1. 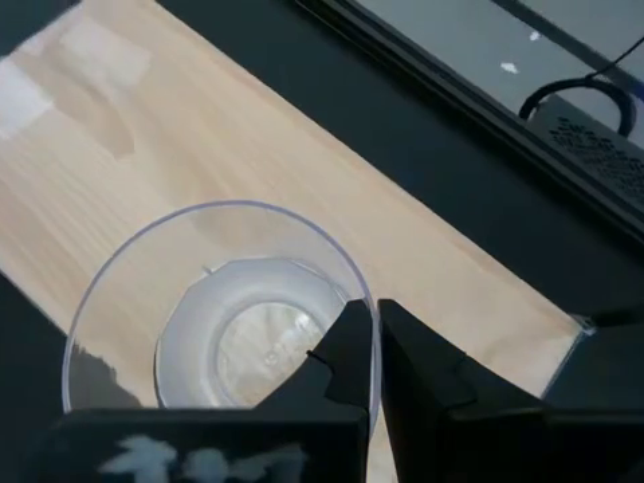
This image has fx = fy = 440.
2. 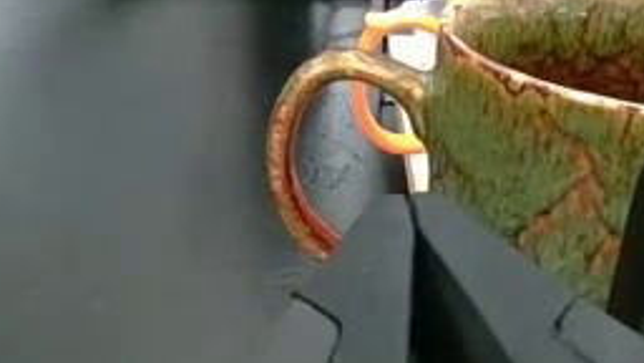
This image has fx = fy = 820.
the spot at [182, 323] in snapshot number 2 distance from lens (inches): 13.5
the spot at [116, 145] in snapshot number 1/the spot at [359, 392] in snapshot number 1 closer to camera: spot at [359, 392] in snapshot number 1
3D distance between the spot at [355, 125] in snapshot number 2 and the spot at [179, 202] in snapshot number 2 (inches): 5.3
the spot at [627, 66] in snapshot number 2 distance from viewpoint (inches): 9.4
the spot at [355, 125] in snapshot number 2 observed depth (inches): 19.9
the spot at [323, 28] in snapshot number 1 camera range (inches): 15.5
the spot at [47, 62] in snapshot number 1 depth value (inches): 13.1
